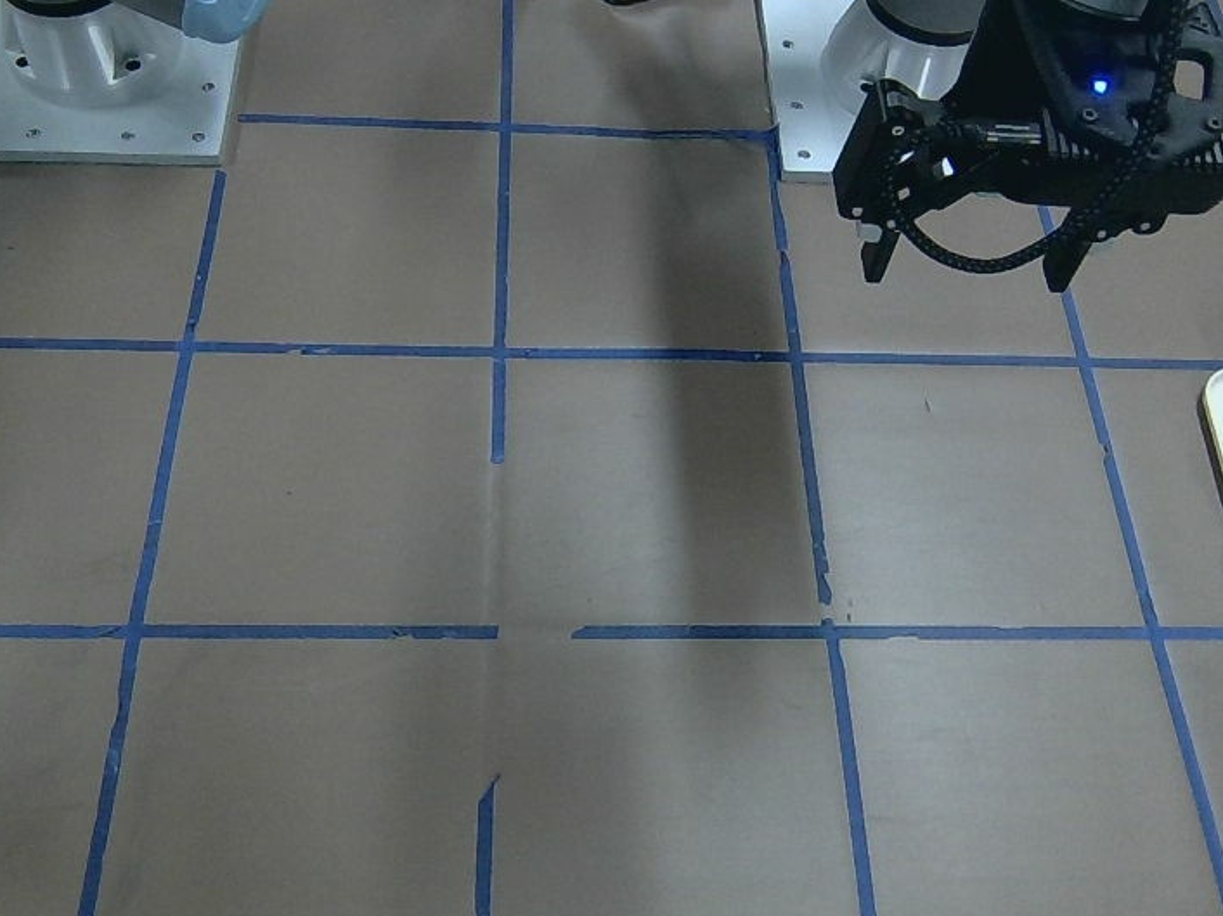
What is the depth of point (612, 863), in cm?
77.8
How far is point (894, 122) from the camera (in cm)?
50.8
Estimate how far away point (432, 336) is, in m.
0.97
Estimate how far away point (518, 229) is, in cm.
103.1
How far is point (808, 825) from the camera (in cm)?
79.5
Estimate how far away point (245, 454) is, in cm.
91.0
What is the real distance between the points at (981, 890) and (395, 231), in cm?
67.9
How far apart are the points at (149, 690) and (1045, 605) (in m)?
0.64
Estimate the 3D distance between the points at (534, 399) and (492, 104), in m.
0.32
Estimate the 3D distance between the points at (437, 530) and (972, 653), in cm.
39.6
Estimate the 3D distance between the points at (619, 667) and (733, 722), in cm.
8.7
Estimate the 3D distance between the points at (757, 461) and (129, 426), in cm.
48.1
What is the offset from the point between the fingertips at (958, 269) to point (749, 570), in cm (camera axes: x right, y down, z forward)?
-6.7, 17.8, 28.3
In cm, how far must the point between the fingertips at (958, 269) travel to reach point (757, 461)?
35.2
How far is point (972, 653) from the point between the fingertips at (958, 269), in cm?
36.3
